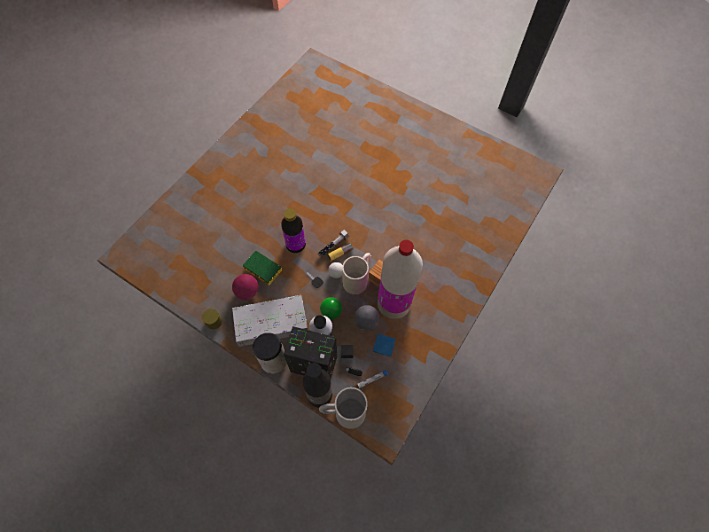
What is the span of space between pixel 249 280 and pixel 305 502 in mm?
861

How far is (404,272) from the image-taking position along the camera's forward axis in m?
1.075

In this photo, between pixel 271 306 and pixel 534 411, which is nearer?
pixel 271 306

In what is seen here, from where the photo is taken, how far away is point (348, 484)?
1.701m

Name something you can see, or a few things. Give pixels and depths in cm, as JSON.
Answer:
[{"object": "box", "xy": [268, 319], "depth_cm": 125.0}, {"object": "bottle", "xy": [399, 280], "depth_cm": 108.9}, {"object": "ball", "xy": [245, 286], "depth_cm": 126.3}]

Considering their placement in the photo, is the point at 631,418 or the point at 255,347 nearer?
the point at 255,347

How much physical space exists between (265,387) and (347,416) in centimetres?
73.9

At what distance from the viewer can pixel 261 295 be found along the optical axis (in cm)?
132.2

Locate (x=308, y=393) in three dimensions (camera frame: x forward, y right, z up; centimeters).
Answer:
(107.4, -9.8, -27.3)

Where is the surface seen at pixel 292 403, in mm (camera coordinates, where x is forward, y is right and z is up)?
(1819, -224, -501)

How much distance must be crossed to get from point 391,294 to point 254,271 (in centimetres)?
38.7

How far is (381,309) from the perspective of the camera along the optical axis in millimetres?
1283

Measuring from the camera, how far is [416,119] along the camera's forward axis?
160.1cm

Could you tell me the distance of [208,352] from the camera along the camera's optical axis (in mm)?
1901

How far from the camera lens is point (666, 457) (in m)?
1.753

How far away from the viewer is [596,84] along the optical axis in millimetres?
2551

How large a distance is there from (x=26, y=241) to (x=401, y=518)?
185.7cm

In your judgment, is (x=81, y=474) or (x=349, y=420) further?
(x=81, y=474)
